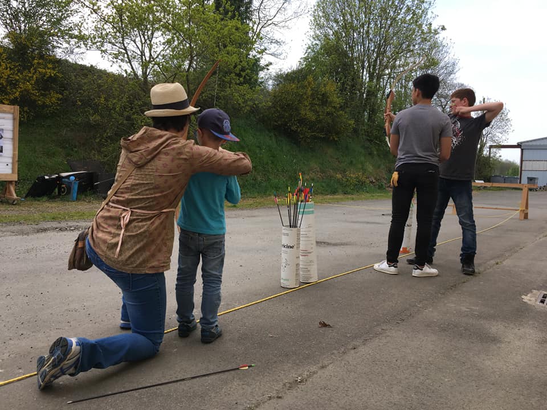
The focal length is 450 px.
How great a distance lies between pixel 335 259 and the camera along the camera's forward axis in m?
6.16

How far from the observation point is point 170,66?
56.5ft

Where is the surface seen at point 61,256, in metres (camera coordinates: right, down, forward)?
(-2.80, 0.68, 6.00)

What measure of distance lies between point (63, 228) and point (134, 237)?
6535 millimetres

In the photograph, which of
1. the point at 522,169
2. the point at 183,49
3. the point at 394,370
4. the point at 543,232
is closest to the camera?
the point at 394,370

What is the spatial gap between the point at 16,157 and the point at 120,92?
5.91 metres

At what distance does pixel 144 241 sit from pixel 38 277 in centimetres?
289

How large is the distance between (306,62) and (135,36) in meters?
15.8

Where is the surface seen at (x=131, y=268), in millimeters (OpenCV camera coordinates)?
(-825, 370, 2645)

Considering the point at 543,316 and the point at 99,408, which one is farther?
the point at 543,316

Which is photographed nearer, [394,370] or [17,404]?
[17,404]

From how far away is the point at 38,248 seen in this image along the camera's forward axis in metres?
6.49

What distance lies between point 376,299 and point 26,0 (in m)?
18.2

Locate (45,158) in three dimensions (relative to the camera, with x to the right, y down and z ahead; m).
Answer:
(-8.24, -1.70, 16.39)

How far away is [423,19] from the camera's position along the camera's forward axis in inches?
1163

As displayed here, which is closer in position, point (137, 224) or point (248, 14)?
point (137, 224)

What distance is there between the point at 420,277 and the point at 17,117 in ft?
39.6

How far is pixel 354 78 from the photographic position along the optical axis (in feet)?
99.2

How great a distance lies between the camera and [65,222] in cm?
930

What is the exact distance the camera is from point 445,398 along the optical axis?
97.1 inches

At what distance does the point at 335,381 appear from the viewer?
2633mm

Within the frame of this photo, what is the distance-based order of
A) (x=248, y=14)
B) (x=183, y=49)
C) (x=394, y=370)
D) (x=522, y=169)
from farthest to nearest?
(x=522, y=169) > (x=248, y=14) > (x=183, y=49) > (x=394, y=370)

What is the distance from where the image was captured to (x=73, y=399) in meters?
2.38
